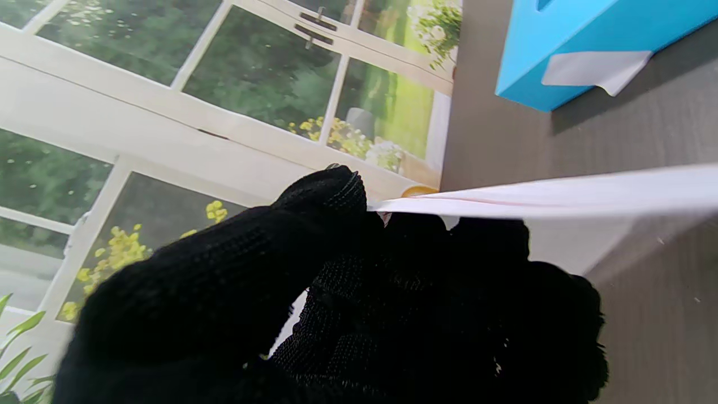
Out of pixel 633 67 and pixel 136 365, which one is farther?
pixel 633 67

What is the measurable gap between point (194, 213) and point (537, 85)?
1.297ft

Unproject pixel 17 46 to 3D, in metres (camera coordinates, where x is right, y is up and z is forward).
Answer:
(-0.407, 0.186, 0.358)

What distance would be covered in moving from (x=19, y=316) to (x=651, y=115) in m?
0.573

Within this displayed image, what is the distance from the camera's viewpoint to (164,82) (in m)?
0.421

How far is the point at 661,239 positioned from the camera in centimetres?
17.3

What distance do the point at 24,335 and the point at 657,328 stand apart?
0.525 meters

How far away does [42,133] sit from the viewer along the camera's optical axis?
347 millimetres

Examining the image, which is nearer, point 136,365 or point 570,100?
point 136,365

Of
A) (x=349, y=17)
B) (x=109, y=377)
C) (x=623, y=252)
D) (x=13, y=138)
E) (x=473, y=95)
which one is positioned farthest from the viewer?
(x=349, y=17)

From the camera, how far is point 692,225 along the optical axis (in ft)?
0.528

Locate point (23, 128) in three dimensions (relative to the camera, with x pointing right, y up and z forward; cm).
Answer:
(-38.2, 8.4, 34.1)

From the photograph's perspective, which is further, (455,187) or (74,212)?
(455,187)

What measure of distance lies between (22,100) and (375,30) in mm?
522

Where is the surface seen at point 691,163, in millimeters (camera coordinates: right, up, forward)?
(182, 21, 171)

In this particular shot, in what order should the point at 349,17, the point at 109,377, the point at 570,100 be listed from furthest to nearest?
the point at 349,17 → the point at 570,100 → the point at 109,377

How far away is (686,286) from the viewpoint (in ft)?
0.505

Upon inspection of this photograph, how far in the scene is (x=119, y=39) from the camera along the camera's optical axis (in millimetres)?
411

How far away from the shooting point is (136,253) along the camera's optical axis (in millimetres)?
352

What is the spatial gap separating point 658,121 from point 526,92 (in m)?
0.103

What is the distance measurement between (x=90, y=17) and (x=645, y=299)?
0.637m

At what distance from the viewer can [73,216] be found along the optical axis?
1.111 ft

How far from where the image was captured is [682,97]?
0.610 ft
